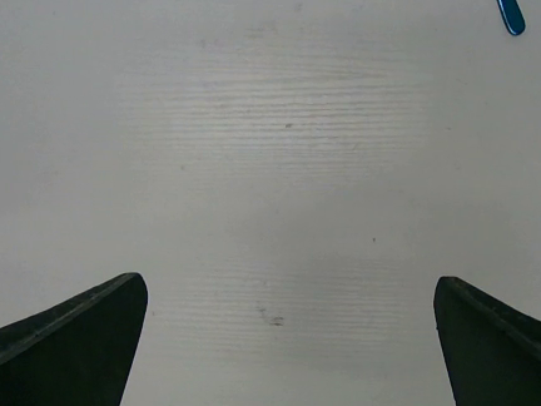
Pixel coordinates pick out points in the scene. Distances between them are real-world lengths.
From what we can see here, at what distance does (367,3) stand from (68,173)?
0.734ft

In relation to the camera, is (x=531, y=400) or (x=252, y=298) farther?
(x=252, y=298)

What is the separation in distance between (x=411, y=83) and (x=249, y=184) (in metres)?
0.122

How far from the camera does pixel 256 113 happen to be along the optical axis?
32.1 cm

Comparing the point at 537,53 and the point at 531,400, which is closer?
the point at 531,400

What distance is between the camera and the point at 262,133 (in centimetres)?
32.2

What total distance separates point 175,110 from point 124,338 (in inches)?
8.49

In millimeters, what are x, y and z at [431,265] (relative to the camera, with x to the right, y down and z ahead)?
(107, 41, 315)

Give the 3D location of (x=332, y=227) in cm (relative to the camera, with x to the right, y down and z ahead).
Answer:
(4.1, 1.6, 32.1)

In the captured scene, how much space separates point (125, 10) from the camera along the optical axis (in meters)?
0.326

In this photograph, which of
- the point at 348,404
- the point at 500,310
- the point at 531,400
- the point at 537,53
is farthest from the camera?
the point at 348,404

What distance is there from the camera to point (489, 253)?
0.311 metres

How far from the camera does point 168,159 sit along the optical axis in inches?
12.95

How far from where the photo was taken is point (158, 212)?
331 mm

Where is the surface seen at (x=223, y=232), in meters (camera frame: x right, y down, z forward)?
(-0.031, 0.020, 0.328)

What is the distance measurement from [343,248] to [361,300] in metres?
0.037

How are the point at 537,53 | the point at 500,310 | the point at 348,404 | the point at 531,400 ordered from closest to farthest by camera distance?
1. the point at 531,400
2. the point at 500,310
3. the point at 537,53
4. the point at 348,404

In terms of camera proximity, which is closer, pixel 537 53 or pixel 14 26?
pixel 537 53

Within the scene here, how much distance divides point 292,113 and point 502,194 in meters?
0.147

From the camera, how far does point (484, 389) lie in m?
0.103

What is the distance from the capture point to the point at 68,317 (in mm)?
107

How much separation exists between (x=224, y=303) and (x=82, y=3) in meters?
0.215

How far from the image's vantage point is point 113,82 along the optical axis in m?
0.329
